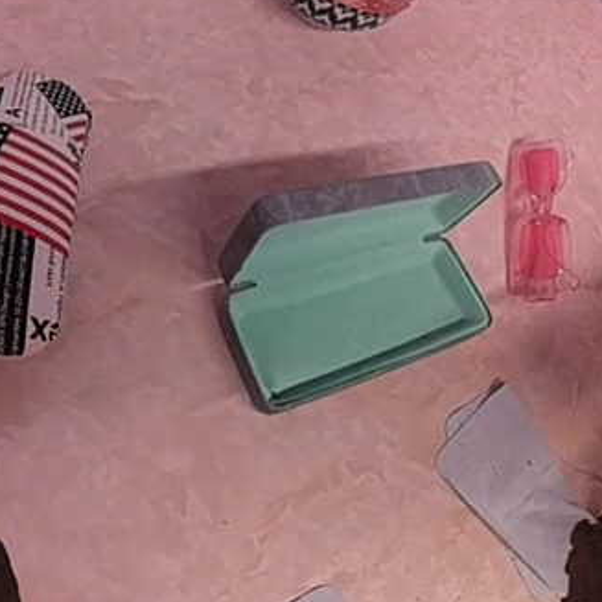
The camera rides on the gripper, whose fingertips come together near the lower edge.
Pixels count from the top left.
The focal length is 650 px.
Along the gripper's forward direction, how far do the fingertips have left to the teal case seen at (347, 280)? 26.8 centimeters.
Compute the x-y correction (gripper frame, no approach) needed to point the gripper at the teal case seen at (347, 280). Right by 3.6 centimeters, down by 9.1 centimeters.
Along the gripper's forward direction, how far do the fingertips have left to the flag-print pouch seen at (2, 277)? 18.0 centimeters.
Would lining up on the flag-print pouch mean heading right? No.
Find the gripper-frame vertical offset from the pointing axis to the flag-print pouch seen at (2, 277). Down by 4.2 centimeters.
